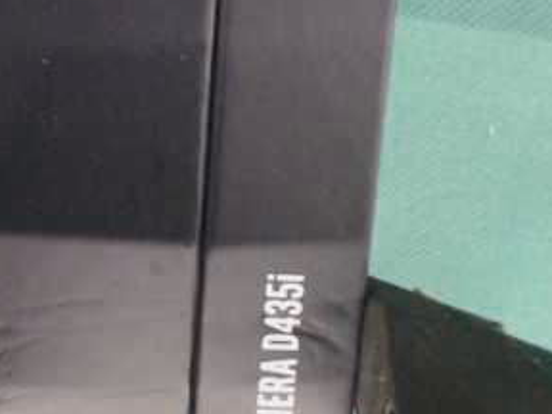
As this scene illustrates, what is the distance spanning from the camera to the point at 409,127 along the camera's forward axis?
27.5 cm

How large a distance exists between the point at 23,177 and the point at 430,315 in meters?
0.048

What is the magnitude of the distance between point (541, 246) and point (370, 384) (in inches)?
5.83

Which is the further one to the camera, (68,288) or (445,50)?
(445,50)

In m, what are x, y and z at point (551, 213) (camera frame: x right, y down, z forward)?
(0.060, 0.002, 0.281)

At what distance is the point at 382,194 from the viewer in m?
0.280

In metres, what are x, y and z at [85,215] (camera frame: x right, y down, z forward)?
(-0.022, 0.001, 0.144)

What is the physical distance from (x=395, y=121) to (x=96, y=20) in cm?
14.3

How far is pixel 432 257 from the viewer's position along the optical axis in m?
0.284

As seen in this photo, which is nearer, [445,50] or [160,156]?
[160,156]

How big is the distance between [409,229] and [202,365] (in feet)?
0.450

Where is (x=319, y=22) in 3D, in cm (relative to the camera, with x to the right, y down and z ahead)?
(0.5, -2.1, 14.3)

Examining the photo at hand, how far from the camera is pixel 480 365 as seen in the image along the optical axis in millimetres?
119

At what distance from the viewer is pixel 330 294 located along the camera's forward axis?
0.150m

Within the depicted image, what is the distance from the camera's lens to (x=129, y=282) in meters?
0.148

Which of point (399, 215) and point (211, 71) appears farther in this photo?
point (399, 215)

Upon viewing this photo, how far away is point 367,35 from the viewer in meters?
0.144

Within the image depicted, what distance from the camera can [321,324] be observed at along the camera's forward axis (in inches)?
5.95

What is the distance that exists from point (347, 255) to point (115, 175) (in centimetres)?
2.9

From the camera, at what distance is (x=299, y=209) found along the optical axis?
0.148 meters

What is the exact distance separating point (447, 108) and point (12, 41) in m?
0.151
